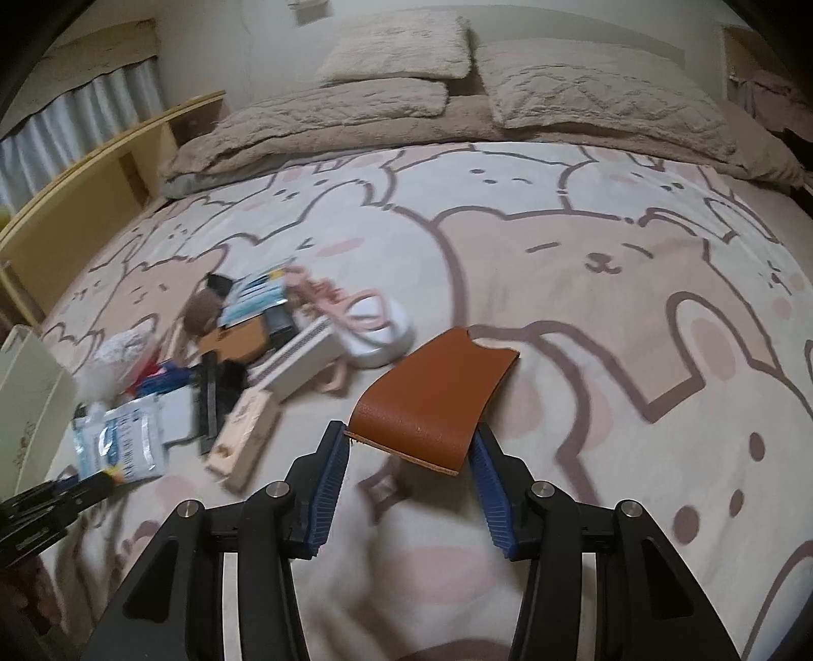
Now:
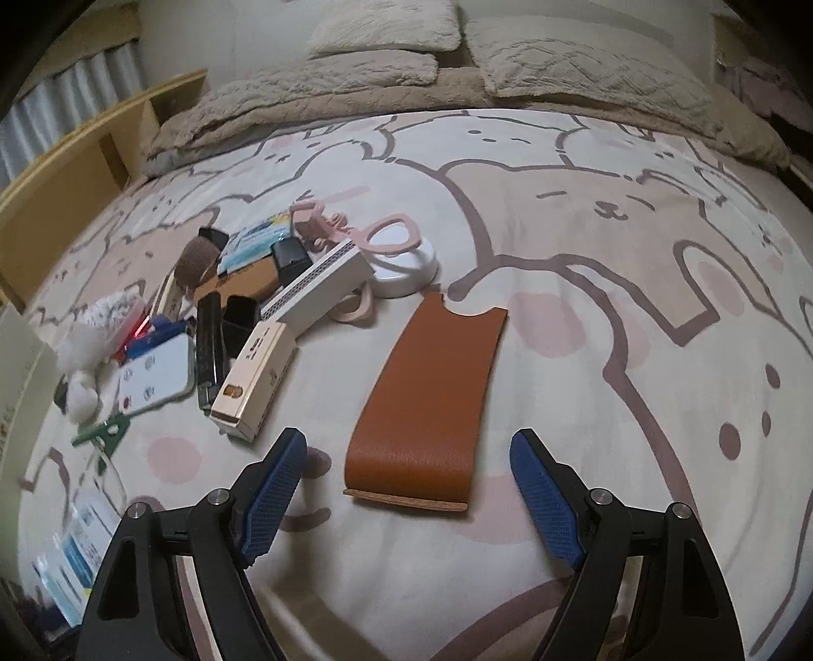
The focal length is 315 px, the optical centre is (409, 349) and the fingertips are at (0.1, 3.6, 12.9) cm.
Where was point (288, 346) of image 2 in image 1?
[273, 410]
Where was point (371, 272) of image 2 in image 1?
[343, 350]
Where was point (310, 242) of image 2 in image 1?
[299, 304]
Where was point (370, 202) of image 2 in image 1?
[361, 259]
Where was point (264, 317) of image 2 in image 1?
[250, 384]
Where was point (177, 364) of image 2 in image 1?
[180, 415]
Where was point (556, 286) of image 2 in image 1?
[525, 359]
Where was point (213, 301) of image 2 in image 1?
[209, 361]
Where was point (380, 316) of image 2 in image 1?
[353, 387]
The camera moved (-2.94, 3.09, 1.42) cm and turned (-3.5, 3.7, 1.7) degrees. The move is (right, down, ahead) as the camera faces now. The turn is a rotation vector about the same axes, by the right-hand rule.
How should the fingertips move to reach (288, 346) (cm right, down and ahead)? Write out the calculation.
In image 1: (273, 410)
Lens distortion: too large to triangulate
Depth by eye ≈ 15.5 cm
Right of the camera ≈ -6.3 cm
Down from the camera ≈ -0.2 cm
Offset = (right, down, depth) - fingertips = (-6.3, -0.2, 15.5) - (0.1, 3.6, 12.9) = (-6.4, -3.8, 2.6) cm
Between the fingers? no
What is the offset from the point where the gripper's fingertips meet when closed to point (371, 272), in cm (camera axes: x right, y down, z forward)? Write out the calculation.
In image 1: (343, 350)
Lens distortion: small
Without the rotation = (343, 350) rotated by (3.5, -3.7, -1.7) degrees = (321, 333)
Parallax in y = 333 - 272 = 61 px
Pixels from centre = 333 - 349 = -16 px
Depth = (focal length * move down - pixels from centre * move ahead) / parallax = (315 * 3.09 - (-16) * 1.42) / 61 = (973.35 - (-22.72)) / 61 = 996.07 / 61 = 16.3 cm
Right of the camera = (x - centre x) * depth / focal length = (371 - 409) * 16.3 / 315 = -2.0 cm
Down from the camera = (y - centre y) * depth / focal length = (272 - 349) * 16.3 / 315 = -4.0 cm
Offset = (right, down, depth) - fingertips = (-2.0, -4.0, 16.3) - (0.1, 3.6, 12.9) = (-2.1, -7.6, 3.4) cm
Between the fingers? no
